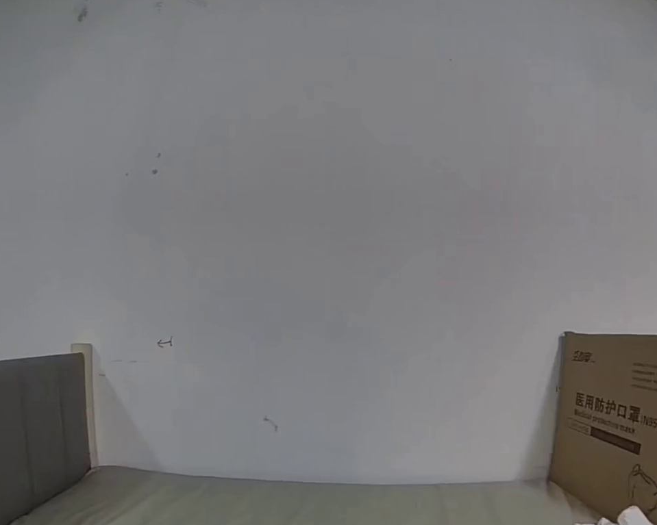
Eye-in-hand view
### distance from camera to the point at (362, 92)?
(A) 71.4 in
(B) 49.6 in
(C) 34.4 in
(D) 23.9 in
B

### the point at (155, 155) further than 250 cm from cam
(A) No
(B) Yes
A

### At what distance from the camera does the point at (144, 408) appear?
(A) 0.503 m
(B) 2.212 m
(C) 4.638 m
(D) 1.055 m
D

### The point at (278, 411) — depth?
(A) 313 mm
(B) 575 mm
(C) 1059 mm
C

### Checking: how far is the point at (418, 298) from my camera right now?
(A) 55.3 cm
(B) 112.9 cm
B

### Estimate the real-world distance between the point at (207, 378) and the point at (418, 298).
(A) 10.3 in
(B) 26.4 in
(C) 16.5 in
B

